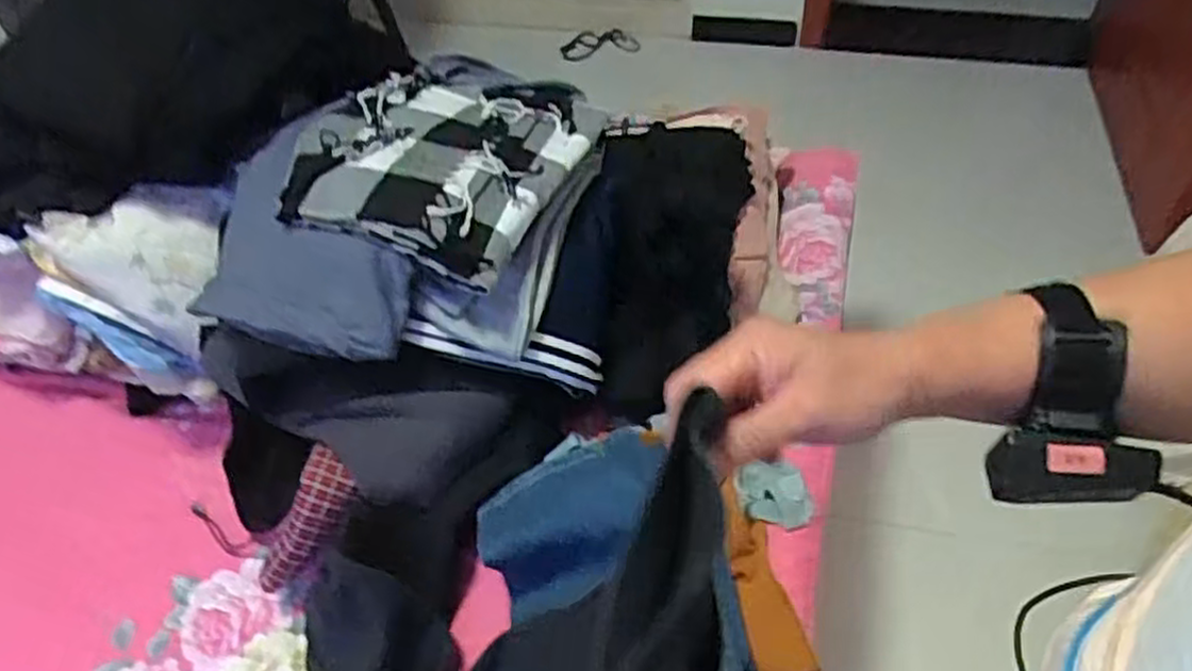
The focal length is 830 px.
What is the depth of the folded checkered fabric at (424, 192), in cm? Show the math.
Edges: (314, 121), (551, 204)
Physical size ≈ 26.8 cm
Apparent size = sqrt((551 - 314)^2 + (204 - 121)^2) = 251 px
Distance from the camera = focal length * physical size / apparent size = 830 * 26.8 / 251 = 88.6 cm
